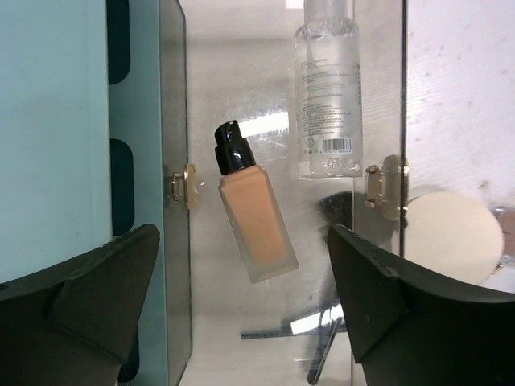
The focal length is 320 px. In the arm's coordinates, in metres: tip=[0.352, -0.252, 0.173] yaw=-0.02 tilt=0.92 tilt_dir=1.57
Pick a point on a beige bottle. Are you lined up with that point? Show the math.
Beige bottle: at (253, 210)
Going straight down, the gripper lands at: (252, 225)
Gap right in the picture ≈ 0.002 m
Gap up in the picture ≈ 0.009 m
Picture right, in the arm's axes = (cos(yaw), sin(yaw)) = (cos(-0.02), sin(-0.02)) = (1.000, -0.020)
Picture up, in the arm's axes = (-sin(yaw), cos(yaw)) = (0.020, 1.000)
Move = gap right × picture right + gap up × picture up = 0.002 × (1.000, -0.020) + 0.009 × (0.020, 1.000) = (0.002, 0.009) m
New position = tip + move = (0.352, -0.252) + (0.002, 0.009) = (0.354, -0.243) m
Length of the move = √(0.002² + 0.009²) = 0.009 m
Lined up (within 0.02 m)? 0.009 < 0.02, so yes
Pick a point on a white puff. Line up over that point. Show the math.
White puff: at (451, 237)
Going straight down, the gripper lands at: (252, 225)
Gap right in the picture ≈ 0.173 m
Gap up in the picture ≈ -0.018 m
Picture right, in the arm's axes = (cos(yaw), sin(yaw)) = (cos(-0.02), sin(-0.02)) = (1.000, -0.020)
Picture up, in the arm's axes = (-sin(yaw), cos(yaw)) = (0.020, 1.000)
Move = gap right × picture right + gap up × picture up = 0.173 × (1.000, -0.020) + (-0.018) × (0.020, 1.000) = (0.173, -0.021) m
New position = tip + move = (0.352, -0.252) + (0.173, -0.021) = (0.525, -0.273) m
Length of the move = √(0.173² + (-0.021)²) = 0.174 m
Lined up to begin with (within 0.02 m)? 0.174 ≥ 0.02, so no
